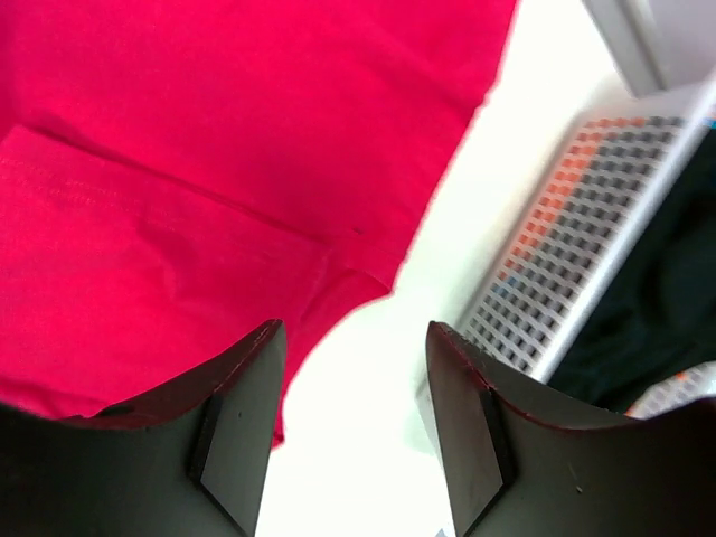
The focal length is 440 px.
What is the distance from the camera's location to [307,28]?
22.4 centimetres

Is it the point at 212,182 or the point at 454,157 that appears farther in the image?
the point at 454,157

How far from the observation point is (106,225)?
21.8cm

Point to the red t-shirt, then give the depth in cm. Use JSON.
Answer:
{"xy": [224, 168], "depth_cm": 23.4}

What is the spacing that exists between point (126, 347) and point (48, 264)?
62mm

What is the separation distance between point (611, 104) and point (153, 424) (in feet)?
1.13

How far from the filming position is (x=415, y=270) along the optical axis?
32.1 centimetres

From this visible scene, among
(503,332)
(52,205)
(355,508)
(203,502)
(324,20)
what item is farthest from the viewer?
(355,508)

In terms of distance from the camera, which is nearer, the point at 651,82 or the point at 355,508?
the point at 651,82

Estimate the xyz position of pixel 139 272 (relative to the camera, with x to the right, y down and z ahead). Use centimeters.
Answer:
(-11.5, 0.3, 23.4)

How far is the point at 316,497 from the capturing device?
1.204 feet

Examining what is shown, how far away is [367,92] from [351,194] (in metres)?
0.06

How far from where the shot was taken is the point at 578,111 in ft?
1.08

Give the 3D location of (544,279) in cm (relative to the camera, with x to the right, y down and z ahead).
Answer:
(12.3, 0.8, 28.5)

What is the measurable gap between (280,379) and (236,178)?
0.14 m

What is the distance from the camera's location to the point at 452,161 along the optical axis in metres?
0.28

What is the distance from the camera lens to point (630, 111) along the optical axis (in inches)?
11.03

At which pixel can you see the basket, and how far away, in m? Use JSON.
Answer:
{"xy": [581, 224], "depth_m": 0.275}

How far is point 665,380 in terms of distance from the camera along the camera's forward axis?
0.37 m
